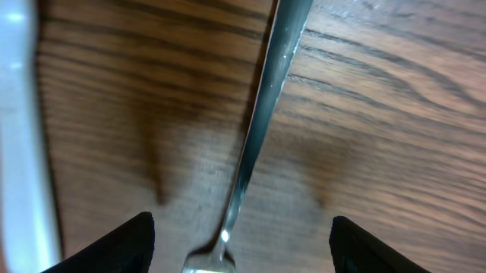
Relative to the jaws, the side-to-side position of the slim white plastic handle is 0.094 m to the left.
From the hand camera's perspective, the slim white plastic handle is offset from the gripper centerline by 0.010 m down.
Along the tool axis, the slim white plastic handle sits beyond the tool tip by 0.009 m.
